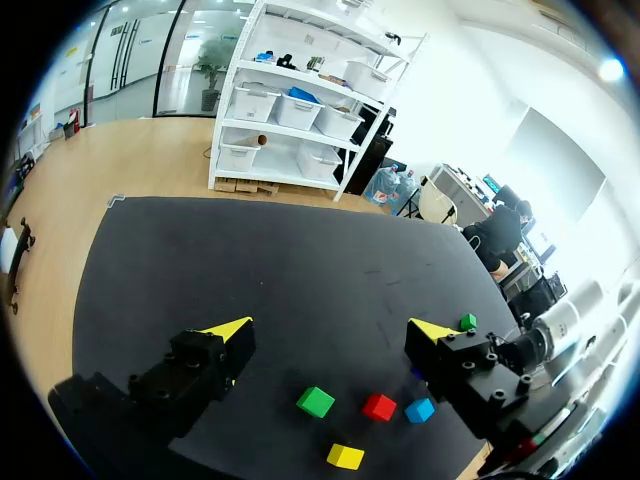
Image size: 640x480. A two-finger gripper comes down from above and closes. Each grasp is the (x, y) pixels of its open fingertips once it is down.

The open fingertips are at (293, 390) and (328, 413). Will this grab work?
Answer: Yes

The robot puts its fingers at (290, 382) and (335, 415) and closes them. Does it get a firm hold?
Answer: Yes

